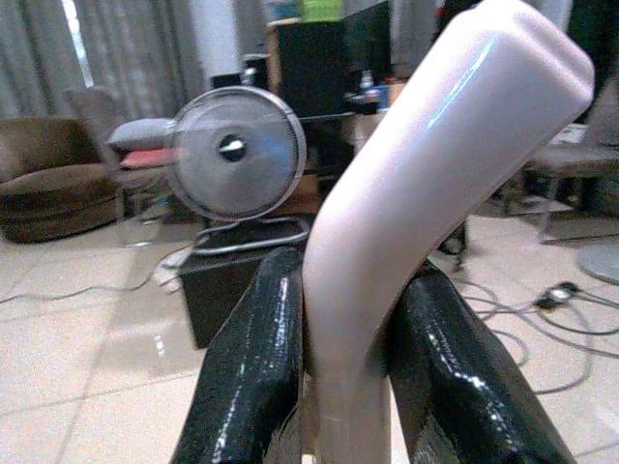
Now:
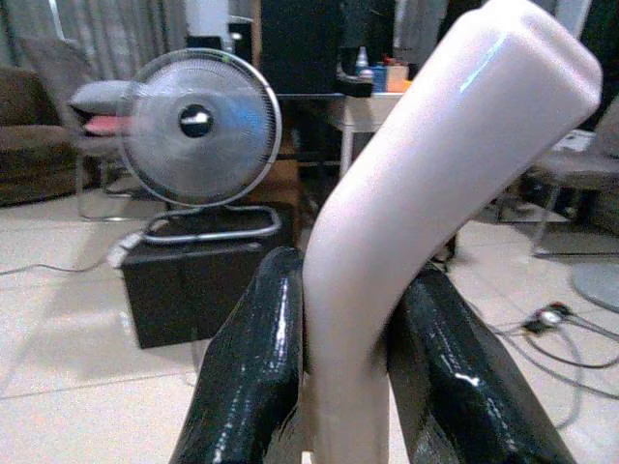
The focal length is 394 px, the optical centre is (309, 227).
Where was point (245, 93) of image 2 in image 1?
[270, 120]
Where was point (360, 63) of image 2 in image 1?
[365, 84]
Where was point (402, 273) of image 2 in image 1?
moved
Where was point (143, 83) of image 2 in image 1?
[181, 120]
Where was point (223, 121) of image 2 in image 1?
[254, 145]
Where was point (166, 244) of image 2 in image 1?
[213, 254]
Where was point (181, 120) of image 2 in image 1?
[218, 148]
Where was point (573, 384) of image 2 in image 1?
[583, 349]
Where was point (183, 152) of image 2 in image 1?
[221, 175]
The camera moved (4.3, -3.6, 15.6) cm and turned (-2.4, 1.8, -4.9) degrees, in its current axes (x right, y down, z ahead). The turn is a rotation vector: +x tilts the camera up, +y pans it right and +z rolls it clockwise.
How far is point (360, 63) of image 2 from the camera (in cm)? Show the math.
In image 1: (365, 84)
Lens distortion: small
Without the rotation = (365, 84) rotated by (2.4, -1.8, 4.9) degrees = (366, 71)
Disparity in y = 71 - 63 = 8 px, too small to triangulate
Depth by eye ≈ 130.8 cm
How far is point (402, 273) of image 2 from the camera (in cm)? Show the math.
In image 1: it moved, so can't triangulate
Depth by eye ≈ 7.2 cm
